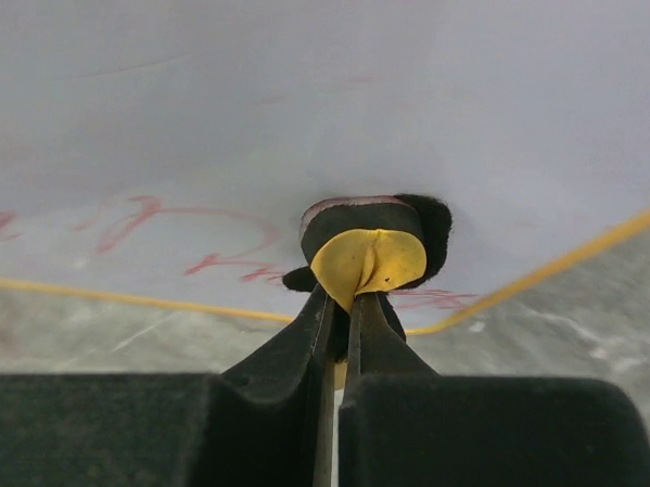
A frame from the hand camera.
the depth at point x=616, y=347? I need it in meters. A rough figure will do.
0.27 m.

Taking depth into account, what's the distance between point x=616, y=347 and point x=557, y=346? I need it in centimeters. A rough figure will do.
4 cm.

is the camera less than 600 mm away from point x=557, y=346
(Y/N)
Y.

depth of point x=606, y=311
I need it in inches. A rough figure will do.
10 in.

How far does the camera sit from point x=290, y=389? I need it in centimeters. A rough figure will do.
7 cm.

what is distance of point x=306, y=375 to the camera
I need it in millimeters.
78 mm.

